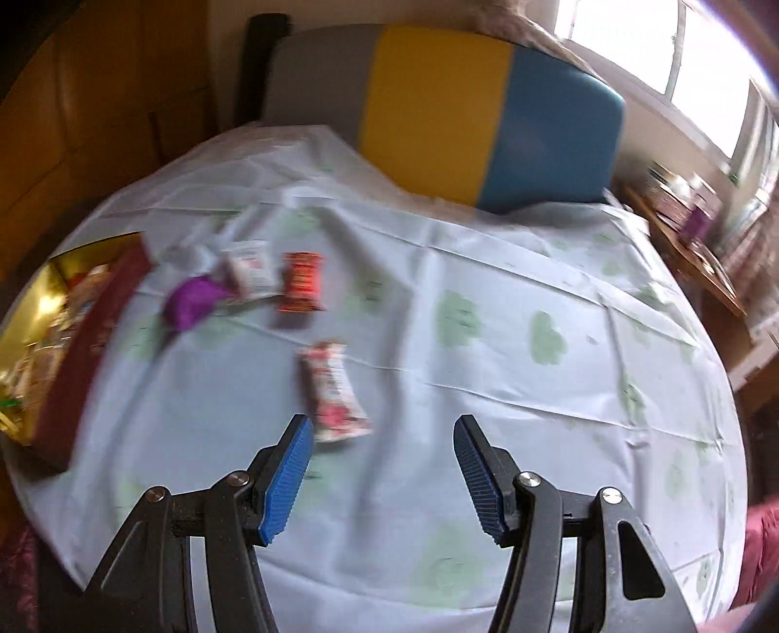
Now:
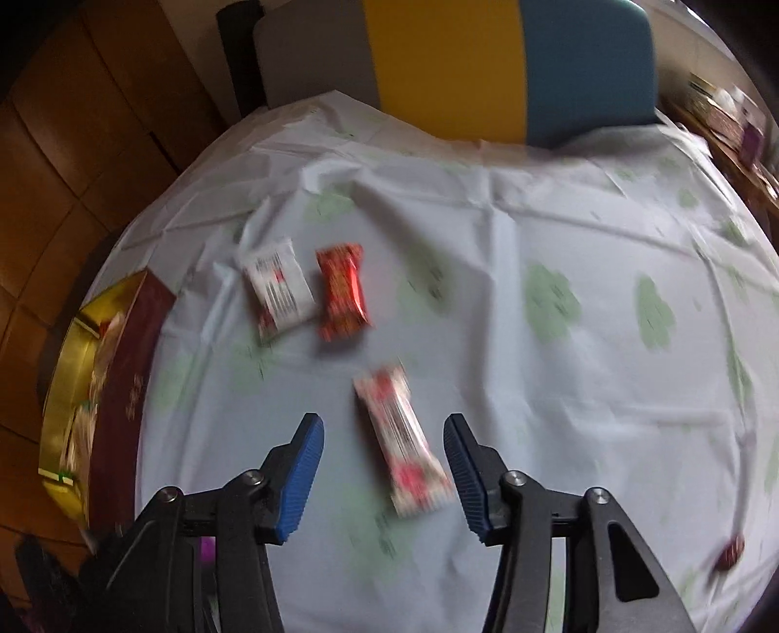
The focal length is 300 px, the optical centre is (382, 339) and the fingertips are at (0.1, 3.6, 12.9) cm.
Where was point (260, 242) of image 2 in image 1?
[241, 238]
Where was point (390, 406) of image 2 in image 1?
[326, 368]
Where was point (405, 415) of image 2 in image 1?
[337, 375]
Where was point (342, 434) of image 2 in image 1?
[284, 383]
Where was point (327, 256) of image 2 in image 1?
[293, 259]
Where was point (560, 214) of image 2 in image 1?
[479, 259]
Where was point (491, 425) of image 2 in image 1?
[399, 394]
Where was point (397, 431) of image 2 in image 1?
[328, 386]
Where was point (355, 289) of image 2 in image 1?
[313, 285]
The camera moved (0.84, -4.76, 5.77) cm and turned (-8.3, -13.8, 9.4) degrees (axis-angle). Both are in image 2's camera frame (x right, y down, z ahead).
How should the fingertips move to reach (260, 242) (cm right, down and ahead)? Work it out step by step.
In image 1: (241, 238)
Lens distortion: too large to triangulate
Estimated depth ≈ 25.4 cm
Right of the camera ≈ -11.4 cm
Down from the camera ≈ -9.1 cm
Offset = (right, down, depth) − fingertips = (-11.4, -9.1, 25.4) − (0.1, 3.6, 12.9) = (-11.5, -12.7, 12.5) cm
Between the fingers? no
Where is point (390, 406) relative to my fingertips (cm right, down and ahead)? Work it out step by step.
In image 1: (326, 368)
Lens distortion: small
With the camera's turn undone = (326, 368) rotated by (8.3, 13.8, -9.4) degrees = (401, 327)
Shift in y = 327 − 406 = -79 px
Pixels from centre = 327 − 339 = -12 px
Depth = (focal length × move down − pixels from centre × move ahead) ÷ shift = (300 × (-4.76) − (-12) × 5.77) ÷ (-79) = (-1428 − (-69.24)) ÷ (-79) = -1358.76 ÷ (-79) = 17.2 cm
Right of the camera = (x − centre x) × depth ÷ focal length = (390 − 382) × 17.2 ÷ 300 = 0.5 cm
Down from the camera = (y − centre y) × depth ÷ focal length = (406 − 339) × 17.2 ÷ 300 = 3.8 cm
Offset = (right, down, depth) − fingertips = (0.5, 3.8, 17.2) − (0.1, 3.6, 12.9) = (0.4, 0.2, 4.3) cm
Between the fingers? no
